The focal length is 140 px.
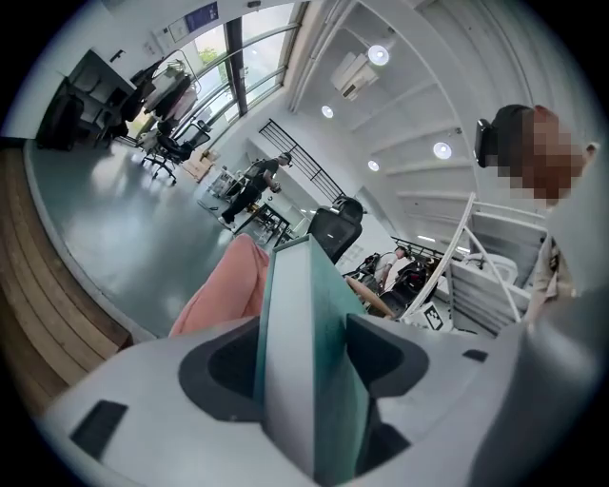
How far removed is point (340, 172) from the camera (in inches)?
257.48

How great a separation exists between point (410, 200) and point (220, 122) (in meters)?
9.173

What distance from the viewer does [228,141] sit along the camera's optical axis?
3.949 meters

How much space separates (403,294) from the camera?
1485 mm

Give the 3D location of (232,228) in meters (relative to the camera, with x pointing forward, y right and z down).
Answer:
(2.474, -1.351, -0.290)

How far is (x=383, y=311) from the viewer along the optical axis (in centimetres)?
74.3

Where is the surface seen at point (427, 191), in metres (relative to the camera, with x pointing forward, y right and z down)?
(5.353, 5.759, -2.502)

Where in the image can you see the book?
(291,315)

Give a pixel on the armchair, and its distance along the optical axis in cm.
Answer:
(224,295), 31.2 cm

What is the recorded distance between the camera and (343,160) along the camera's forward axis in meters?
6.376

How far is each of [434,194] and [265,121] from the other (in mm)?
8142

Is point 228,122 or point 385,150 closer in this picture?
point 228,122

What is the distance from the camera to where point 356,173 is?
673.9 centimetres

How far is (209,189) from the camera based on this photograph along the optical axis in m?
3.485

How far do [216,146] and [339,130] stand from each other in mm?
5470

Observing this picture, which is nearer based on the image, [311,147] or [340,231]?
[340,231]

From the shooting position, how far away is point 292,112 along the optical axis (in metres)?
5.143

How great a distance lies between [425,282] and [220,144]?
6.202 m

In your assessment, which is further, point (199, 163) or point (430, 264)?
point (199, 163)
